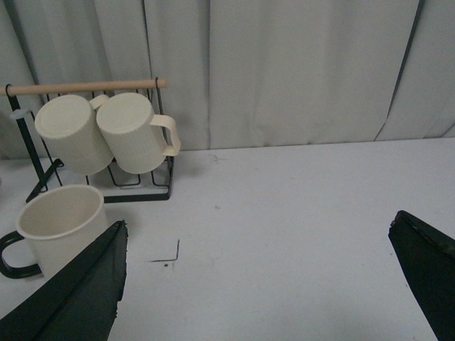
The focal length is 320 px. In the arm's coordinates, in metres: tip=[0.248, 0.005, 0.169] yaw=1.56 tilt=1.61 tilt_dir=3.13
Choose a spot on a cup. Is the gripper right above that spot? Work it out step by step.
Cup: pixel (65, 218)
Where the gripper would land: below the picture
Gap right in the picture: about -0.222 m
Gap up in the picture: about 0.259 m
Picture right, in the arm's axes = (cos(yaw), sin(yaw)) = (cos(1.56), sin(1.56)) = (0.011, 1.000)
Picture up, in the arm's axes = (-sin(yaw), cos(yaw)) = (-1.000, 0.011)
Move = gap right * picture right + gap up * picture up = -0.222 * (0.011, 1.000) + 0.259 * (-1.000, 0.011) = (-0.261, -0.219) m
Target = tip + move = (0.248, 0.005) + (-0.261, -0.219) = (-0.013, -0.214) m
Length of the move = sqrt((-0.261)^2 + (-0.219)^2) = 0.341 m
Lined up (within 0.02 m)? 0.341 >= 0.02, so no
